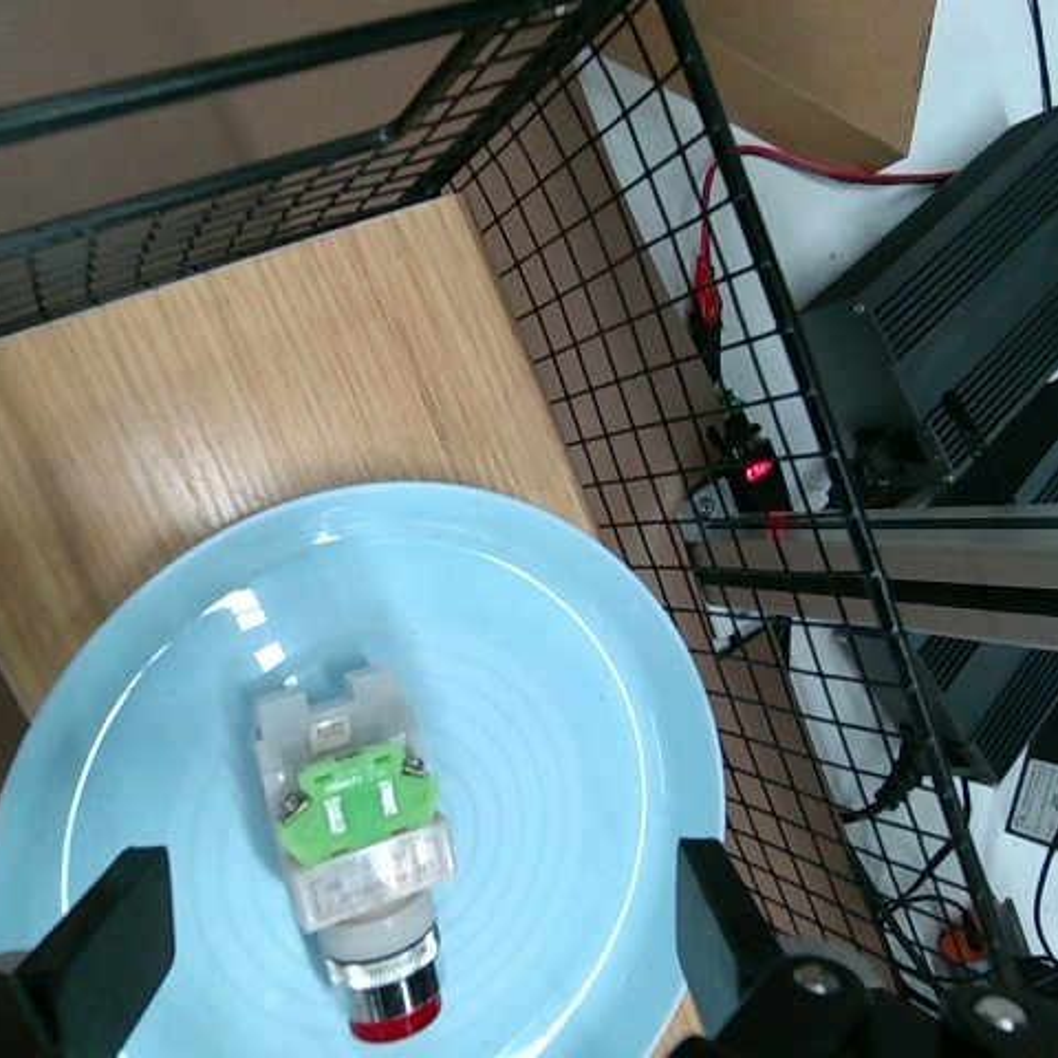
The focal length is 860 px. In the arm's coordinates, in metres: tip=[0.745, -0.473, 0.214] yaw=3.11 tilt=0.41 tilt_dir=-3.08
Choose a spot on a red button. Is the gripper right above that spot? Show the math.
Red button: at (351, 851)
Spot straight below the gripper: (389, 815)
Error right in the image ≈ -0.009 m
Error up in the image ≈ -0.007 m
Image right, in the arm's axes = (cos(yaw), sin(yaw)) = (cos(3.11), sin(3.11)) = (-1.000, 0.032)
Image up, in the arm's axes = (-sin(yaw), cos(yaw)) = (-0.032, -1.000)
Move = error right * image right + error up * image up = -0.009 * (-1.000, 0.032) + (-0.007) * (-0.032, -1.000) = (0.009, 0.007) m
Goal = tip + move = (0.745, -0.473) + (0.009, 0.007) = (0.754, -0.466) m
Length of the move = sqrt(0.009^2 + 0.007^2) = 0.011 m
Lined up (within 0.02 m)? 0.011 < 0.02, so yes
